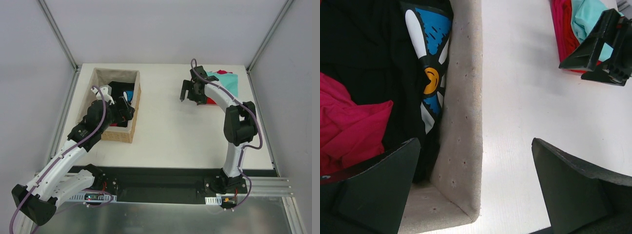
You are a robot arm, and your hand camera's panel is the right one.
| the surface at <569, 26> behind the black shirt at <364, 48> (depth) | 26.2 centimetres |
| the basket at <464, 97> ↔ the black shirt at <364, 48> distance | 16.0 centimetres |
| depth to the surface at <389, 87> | 27.7 centimetres |
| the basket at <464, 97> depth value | 21.0 centimetres |
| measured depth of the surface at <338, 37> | 24.3 centimetres |
